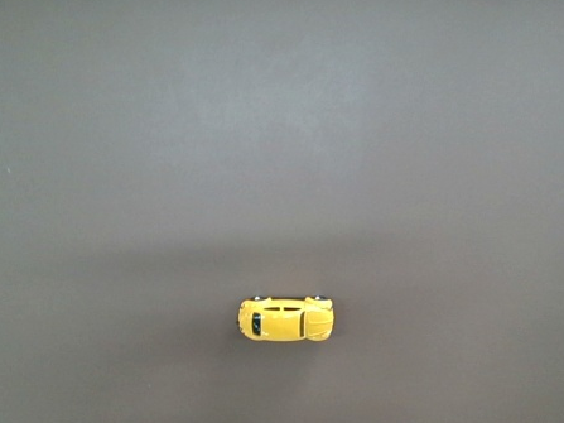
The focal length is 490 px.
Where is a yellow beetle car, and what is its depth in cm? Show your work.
Position in the image: (282, 320)
Opposite edges: (237, 318), (333, 318)
Size in the image = 333 - 237 = 96 px
True size ~ 10.7 cm
Distance from the camera = focal length * true size / size in the image = 490 * 10.7 / 96 = 54.6 cm
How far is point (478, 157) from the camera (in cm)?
54.8
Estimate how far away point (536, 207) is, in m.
0.560
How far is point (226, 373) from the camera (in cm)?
58.0
